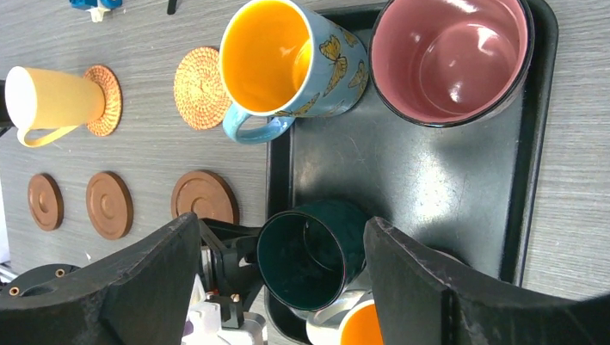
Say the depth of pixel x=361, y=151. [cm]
I'd say 36.6 cm.
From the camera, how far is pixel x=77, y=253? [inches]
Looks like 25.7 in.
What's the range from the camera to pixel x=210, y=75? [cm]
44.2 cm from the camera.
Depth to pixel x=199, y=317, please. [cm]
I'd say 21.7 cm.
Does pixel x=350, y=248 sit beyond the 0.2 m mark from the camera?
yep
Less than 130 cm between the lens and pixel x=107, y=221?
yep
